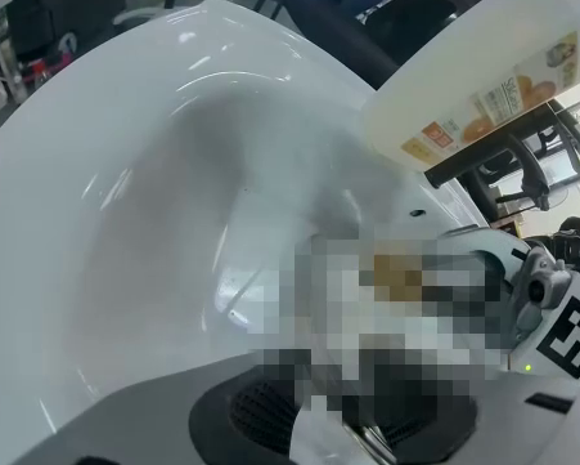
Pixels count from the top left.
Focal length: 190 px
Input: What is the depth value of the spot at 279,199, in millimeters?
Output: about 220 mm
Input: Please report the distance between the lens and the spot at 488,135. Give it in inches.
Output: about 5.1 in
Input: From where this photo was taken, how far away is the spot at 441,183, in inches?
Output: about 8.2 in
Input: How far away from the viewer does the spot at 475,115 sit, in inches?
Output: about 4.0 in
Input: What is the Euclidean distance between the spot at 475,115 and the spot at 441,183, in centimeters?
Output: about 12.3 cm
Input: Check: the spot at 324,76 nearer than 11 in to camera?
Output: yep
